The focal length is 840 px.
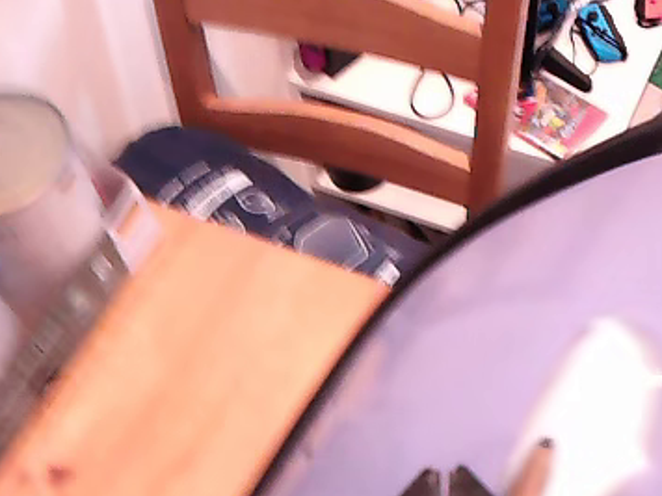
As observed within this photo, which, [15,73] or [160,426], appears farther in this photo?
[15,73]

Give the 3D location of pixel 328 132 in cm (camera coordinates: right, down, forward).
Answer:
(-0.2, -11.6, 85.8)

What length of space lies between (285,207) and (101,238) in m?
0.22

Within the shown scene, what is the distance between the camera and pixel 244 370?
570mm

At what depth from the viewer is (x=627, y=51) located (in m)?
1.24

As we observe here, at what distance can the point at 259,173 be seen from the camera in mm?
804

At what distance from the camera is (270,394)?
557 mm

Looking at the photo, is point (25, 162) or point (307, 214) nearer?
point (25, 162)

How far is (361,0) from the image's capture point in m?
0.74

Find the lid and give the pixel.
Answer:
(646, 411)

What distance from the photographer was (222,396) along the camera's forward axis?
56.0 centimetres

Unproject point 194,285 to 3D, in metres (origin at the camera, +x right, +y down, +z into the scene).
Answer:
(-0.098, 0.027, 0.617)

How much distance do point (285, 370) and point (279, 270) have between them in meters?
0.08

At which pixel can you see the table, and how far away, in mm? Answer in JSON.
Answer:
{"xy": [164, 433], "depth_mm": 548}

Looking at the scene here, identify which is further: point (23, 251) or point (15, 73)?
point (15, 73)

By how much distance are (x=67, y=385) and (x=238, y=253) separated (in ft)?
0.49

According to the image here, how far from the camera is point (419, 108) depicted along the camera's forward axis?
4.029 ft

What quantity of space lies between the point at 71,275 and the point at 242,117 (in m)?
0.37

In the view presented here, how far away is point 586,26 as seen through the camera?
4.134 feet
